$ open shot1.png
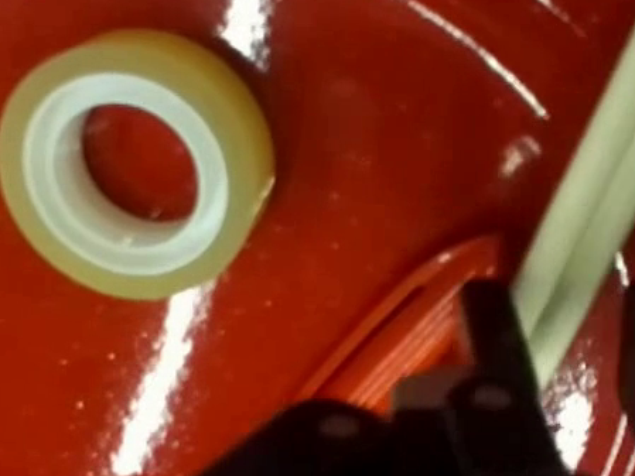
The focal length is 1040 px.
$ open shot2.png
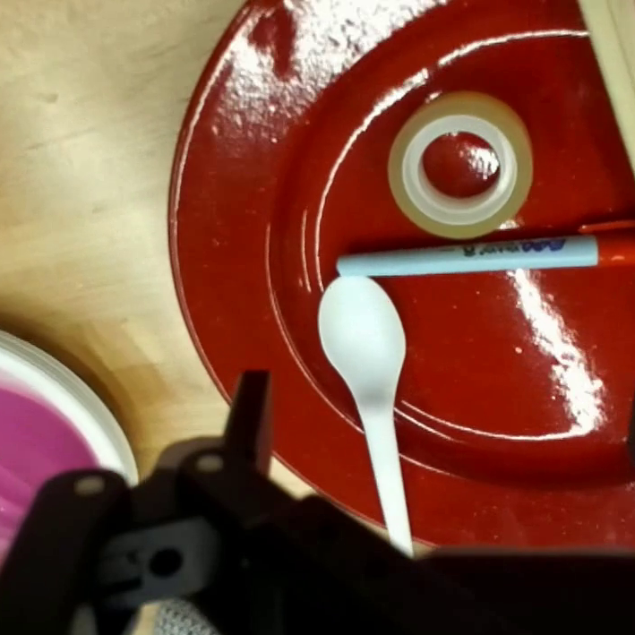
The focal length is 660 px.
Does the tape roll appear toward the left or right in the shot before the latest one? left
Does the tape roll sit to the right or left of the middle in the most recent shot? right
